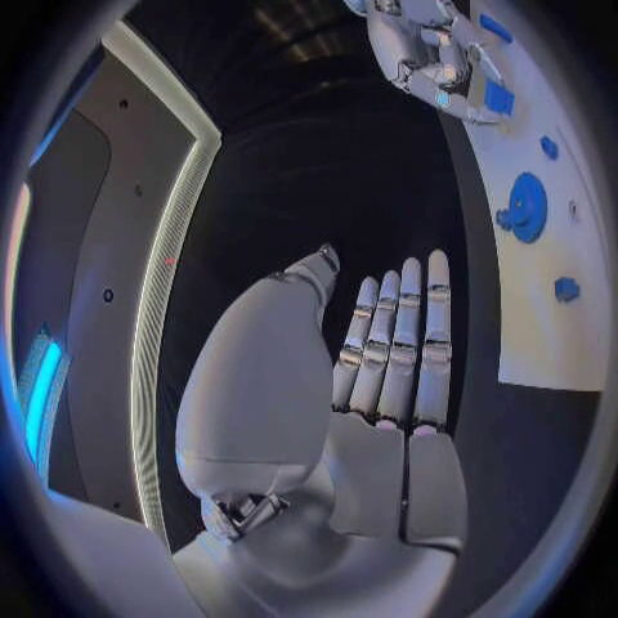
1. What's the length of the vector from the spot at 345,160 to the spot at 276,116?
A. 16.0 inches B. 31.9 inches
B.
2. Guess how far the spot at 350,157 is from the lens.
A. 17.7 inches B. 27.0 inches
B.
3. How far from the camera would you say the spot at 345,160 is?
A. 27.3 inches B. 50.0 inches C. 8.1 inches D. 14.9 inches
A.
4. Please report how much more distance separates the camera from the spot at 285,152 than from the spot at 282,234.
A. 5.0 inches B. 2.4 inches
A.
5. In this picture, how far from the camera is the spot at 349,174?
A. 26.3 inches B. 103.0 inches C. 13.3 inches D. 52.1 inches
A.
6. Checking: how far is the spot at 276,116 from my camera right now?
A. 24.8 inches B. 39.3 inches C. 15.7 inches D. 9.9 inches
B.
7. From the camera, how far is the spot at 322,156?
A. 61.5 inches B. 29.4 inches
B.
